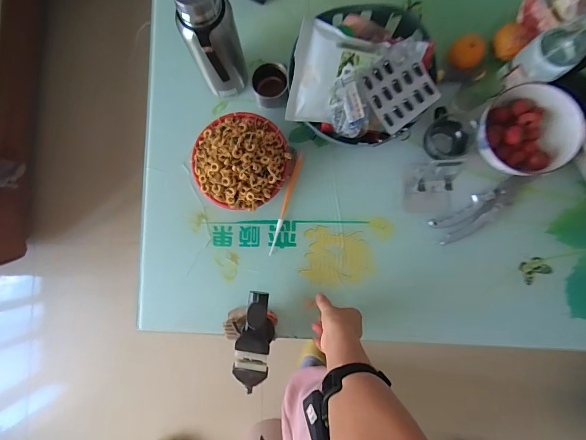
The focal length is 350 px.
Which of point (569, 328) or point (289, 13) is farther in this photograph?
point (289, 13)

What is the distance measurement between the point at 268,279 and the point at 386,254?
0.229m

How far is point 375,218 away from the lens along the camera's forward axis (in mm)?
683

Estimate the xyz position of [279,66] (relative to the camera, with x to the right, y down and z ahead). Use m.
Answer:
(-0.027, -0.281, 0.642)

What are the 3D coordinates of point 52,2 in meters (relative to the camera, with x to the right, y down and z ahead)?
(-0.863, -0.778, 1.173)

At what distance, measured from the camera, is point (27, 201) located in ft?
3.422

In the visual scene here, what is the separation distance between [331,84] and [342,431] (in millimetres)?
490

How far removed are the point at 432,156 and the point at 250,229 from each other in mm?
360

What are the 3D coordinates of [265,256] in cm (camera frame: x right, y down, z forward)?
(-5.5, 7.0, 67.4)

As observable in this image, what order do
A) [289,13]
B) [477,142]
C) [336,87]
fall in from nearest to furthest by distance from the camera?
[336,87], [477,142], [289,13]

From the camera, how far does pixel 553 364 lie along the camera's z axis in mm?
1058

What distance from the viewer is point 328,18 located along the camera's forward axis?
65.2cm

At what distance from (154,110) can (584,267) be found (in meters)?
0.848

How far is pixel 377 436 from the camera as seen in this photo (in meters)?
0.309

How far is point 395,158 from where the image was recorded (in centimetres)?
69.4

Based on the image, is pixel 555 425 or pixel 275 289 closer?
pixel 275 289

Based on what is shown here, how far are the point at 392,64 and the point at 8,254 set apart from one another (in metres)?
1.120

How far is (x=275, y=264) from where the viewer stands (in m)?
0.673

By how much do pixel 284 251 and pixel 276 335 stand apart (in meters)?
0.157

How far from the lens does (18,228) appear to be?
3.239ft

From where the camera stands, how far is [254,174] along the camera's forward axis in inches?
23.31

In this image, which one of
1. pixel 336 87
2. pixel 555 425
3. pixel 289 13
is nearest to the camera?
pixel 336 87

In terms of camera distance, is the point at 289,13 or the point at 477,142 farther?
the point at 289,13
